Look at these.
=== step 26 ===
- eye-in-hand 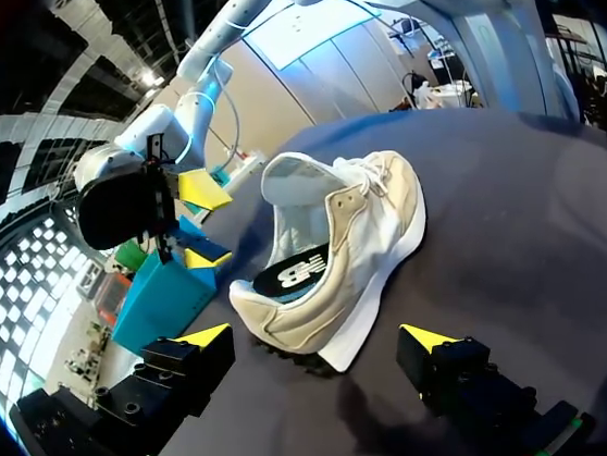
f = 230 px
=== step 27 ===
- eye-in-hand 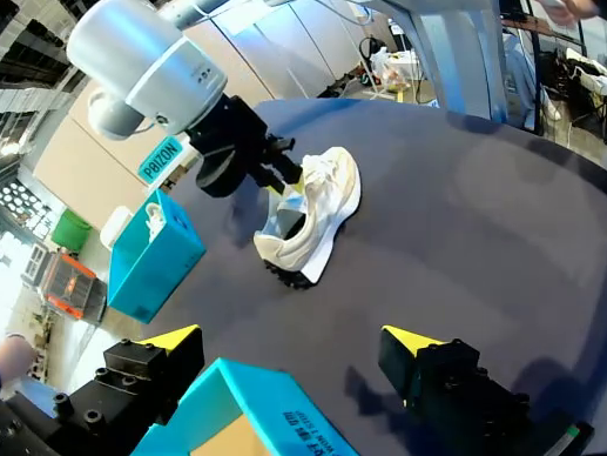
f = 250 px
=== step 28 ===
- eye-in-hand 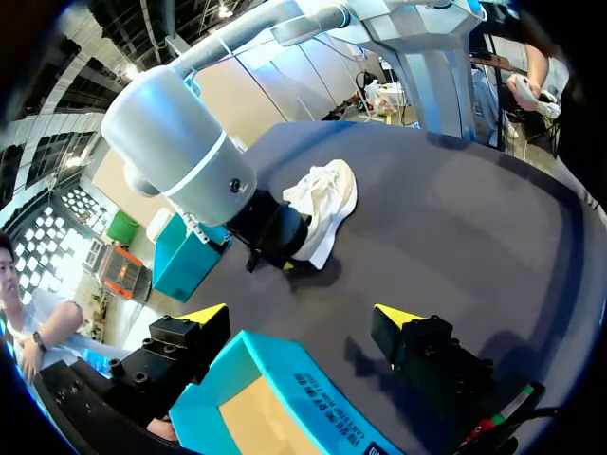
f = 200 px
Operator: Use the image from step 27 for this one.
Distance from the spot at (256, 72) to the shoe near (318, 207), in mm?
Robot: 2263mm.
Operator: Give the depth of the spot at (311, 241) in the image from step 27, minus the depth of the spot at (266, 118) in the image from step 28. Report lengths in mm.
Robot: -1724mm.
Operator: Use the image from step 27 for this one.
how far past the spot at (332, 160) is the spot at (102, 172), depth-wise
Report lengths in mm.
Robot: 1449mm.
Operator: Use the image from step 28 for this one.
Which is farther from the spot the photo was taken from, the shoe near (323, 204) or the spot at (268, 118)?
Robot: The spot at (268, 118).
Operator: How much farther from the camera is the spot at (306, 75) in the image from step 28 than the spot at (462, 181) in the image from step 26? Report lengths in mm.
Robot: 1744mm.
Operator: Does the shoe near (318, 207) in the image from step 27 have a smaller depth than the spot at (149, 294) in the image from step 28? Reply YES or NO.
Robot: YES.
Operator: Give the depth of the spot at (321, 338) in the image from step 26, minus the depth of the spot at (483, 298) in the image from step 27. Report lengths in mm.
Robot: -82mm.
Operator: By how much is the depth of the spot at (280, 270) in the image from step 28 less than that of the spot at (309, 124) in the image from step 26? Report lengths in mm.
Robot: 1722mm.
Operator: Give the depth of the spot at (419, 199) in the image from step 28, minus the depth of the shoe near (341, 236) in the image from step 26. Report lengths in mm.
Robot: 191mm.
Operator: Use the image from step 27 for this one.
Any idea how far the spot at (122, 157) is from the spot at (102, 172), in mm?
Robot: 284mm.
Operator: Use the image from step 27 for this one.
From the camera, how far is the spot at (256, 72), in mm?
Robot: 2036mm.
